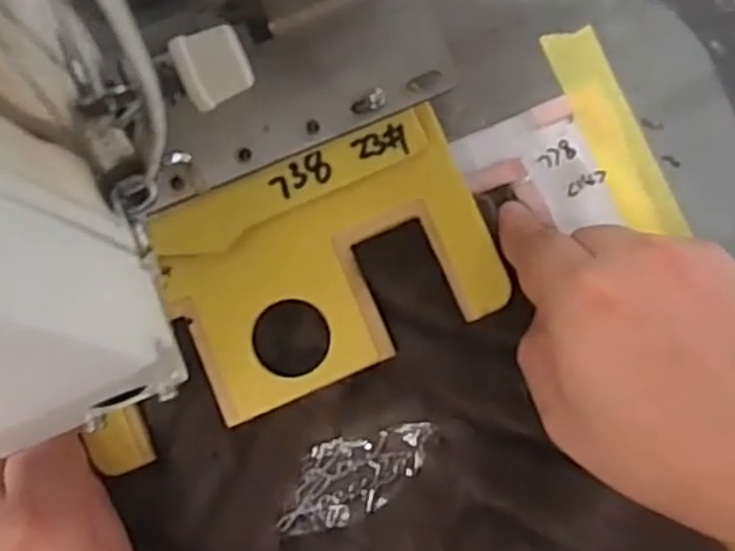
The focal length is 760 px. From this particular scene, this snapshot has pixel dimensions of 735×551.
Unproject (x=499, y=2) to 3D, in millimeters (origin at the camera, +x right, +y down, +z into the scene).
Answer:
(61, -127, 349)

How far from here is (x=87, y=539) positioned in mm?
264

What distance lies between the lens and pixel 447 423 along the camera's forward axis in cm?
30.7

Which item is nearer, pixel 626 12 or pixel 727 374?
pixel 727 374

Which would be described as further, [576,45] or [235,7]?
[576,45]

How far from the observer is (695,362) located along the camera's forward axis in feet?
0.768

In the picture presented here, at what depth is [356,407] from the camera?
1.026ft

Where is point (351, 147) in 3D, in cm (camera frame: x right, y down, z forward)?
(-0.6, -5.3, 31.5)

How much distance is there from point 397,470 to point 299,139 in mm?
143

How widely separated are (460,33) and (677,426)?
19.9cm

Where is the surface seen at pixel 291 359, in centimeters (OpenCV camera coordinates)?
(-3.1, 3.5, 31.3)

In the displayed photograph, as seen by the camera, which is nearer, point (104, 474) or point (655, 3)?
point (104, 474)

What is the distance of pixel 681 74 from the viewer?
339 mm

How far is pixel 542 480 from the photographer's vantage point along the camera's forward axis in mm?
297

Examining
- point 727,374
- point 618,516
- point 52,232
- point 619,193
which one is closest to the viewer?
point 52,232

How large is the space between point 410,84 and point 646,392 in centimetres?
15.8

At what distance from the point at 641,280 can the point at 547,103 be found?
129 millimetres

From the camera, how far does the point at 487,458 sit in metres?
0.303

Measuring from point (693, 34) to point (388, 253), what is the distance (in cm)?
17.6

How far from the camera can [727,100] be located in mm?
337

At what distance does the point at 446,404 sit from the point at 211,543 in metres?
0.109

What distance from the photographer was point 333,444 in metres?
0.313

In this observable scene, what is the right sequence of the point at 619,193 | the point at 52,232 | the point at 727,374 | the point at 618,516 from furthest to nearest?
the point at 619,193 > the point at 618,516 > the point at 727,374 > the point at 52,232
